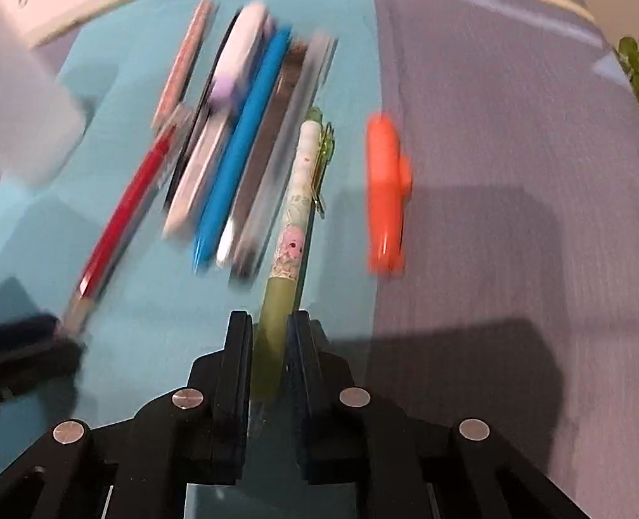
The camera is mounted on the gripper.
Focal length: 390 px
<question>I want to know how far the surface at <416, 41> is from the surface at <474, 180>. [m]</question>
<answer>Straight line: 0.093 m.</answer>
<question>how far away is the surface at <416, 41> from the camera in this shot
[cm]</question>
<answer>Its depth is about 18.7 cm.</answer>
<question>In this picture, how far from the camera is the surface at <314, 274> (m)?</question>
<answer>0.149 m, roughly.</answer>
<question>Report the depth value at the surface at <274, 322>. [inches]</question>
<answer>Roughly 5.3 in.</answer>
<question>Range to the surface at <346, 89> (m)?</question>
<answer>I'd say 0.181 m.</answer>
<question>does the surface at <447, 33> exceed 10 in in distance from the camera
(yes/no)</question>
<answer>No.</answer>
